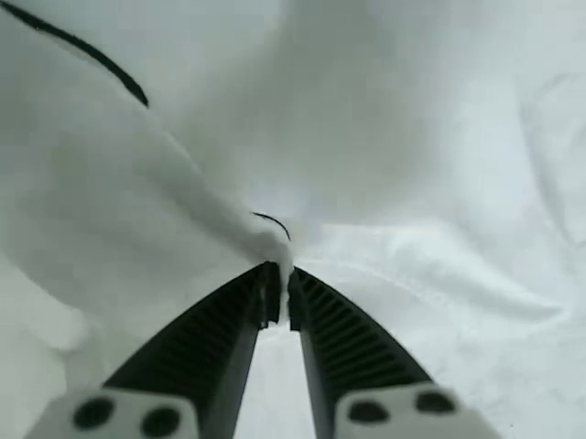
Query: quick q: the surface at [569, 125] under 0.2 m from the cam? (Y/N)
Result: Y
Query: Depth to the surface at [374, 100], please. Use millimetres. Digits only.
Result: 120
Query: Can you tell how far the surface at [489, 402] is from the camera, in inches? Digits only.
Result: 7.3
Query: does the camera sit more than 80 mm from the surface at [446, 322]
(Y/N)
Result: Y
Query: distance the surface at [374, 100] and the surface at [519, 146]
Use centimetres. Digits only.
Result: 4.7
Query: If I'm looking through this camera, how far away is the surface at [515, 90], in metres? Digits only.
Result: 0.117
